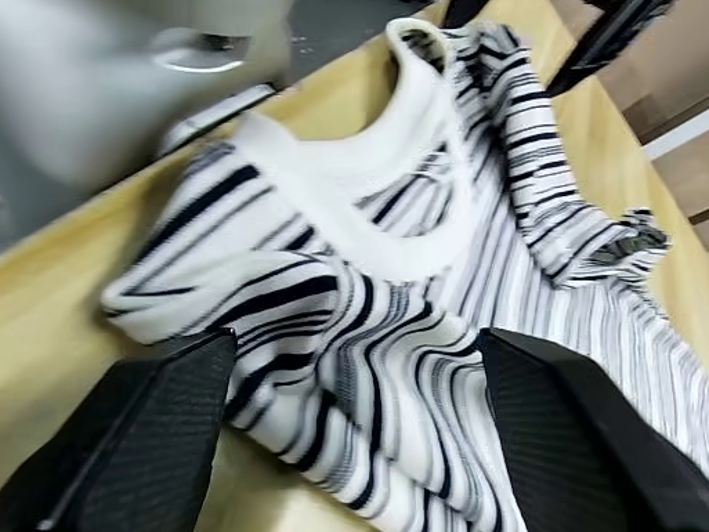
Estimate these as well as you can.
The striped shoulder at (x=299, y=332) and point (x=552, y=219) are 18.3 cm apart.
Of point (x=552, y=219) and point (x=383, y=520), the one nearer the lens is point (x=383, y=520).
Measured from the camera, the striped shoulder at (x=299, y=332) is 10.7 cm away.
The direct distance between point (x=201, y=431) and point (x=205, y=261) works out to 3.8 cm.
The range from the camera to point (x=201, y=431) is 8.3 cm.
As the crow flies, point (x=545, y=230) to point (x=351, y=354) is 16.2 cm.
